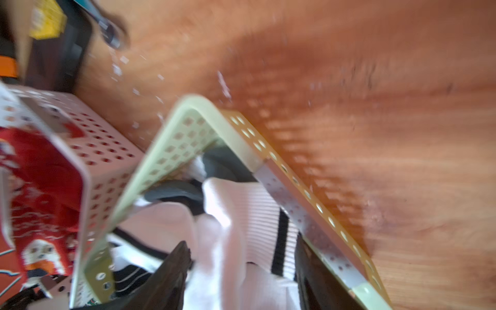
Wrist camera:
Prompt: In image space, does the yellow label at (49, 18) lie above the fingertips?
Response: Yes.

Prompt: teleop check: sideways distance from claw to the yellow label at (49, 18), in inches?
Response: Left 11.1 in.

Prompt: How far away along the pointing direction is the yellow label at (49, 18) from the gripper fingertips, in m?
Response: Approx. 0.237 m.

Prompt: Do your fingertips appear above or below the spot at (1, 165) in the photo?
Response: Below.

